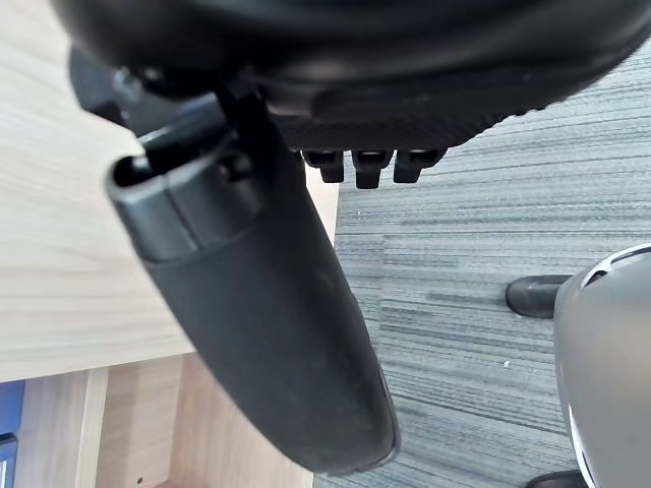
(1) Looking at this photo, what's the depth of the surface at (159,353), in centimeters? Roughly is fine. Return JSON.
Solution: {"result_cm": 32}
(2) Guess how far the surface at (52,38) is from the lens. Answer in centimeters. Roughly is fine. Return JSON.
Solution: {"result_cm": 23}
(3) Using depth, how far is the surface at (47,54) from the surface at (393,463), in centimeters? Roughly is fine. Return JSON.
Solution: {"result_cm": 74}
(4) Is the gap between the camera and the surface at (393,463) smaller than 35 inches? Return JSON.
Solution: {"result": true}
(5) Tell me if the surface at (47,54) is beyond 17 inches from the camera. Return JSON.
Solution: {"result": false}
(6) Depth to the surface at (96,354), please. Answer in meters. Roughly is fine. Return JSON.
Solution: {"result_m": 0.26}
